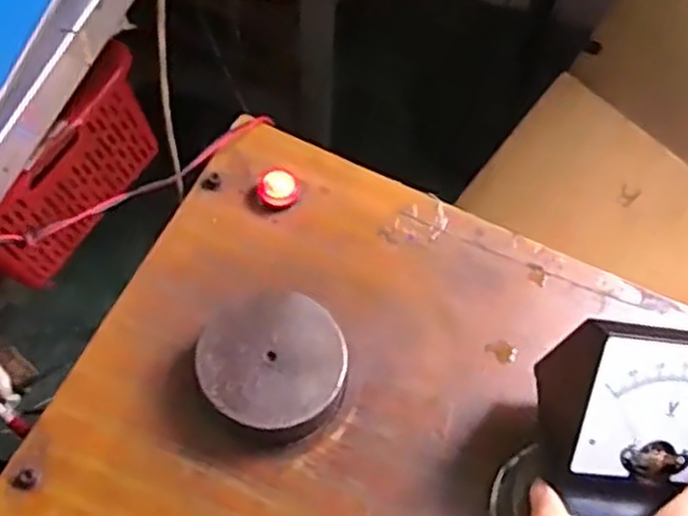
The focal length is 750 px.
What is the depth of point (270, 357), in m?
0.456
